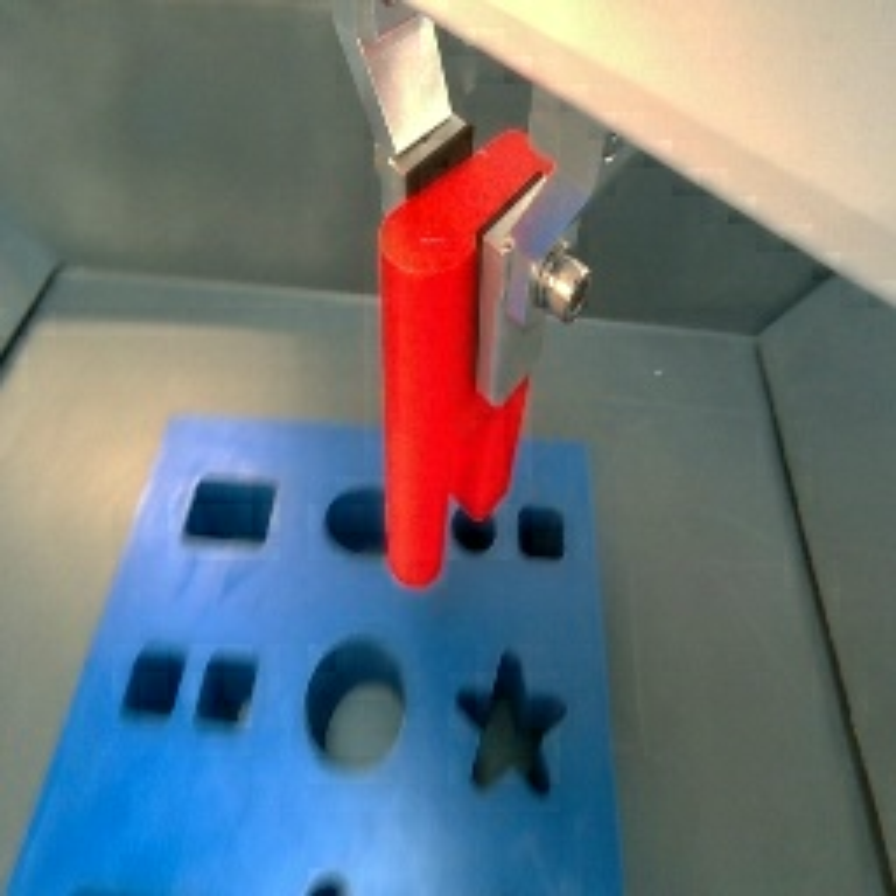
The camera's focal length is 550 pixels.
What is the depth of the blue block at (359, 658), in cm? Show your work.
Real size: about 22.8 cm
Edge pixels: (89, 658), (603, 658)
Size in pixels = 603 - 89 = 514 px
Depth = focal length * real size / size in pixels = 550 * 22.8 / 514 = 24.4 cm
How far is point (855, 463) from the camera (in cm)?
30.5
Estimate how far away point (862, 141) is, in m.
0.057
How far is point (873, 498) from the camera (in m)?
0.292
